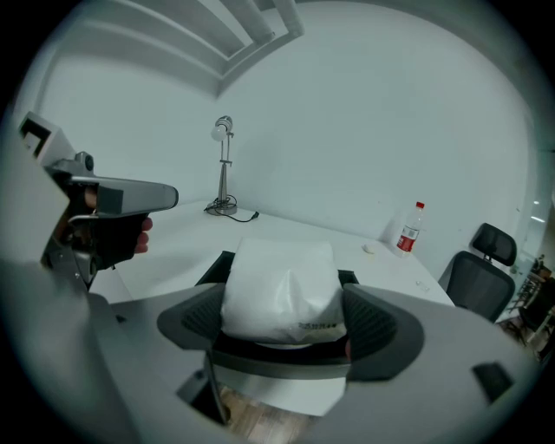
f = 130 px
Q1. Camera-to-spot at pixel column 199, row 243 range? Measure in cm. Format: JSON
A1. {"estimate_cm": 35.8}

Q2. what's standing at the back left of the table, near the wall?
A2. It's a metallic desk lamp with a cord at its base.

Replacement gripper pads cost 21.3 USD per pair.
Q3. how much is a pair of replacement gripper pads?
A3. 21.3 USD

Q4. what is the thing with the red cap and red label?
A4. It's a plastic drink bottle.

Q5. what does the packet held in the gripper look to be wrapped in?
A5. It looks like thin, soft white plastic film.

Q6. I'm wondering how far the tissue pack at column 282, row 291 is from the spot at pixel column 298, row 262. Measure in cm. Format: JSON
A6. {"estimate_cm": 2.4}

